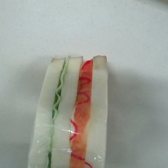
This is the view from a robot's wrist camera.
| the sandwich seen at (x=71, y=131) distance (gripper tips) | 6.6 centimeters |
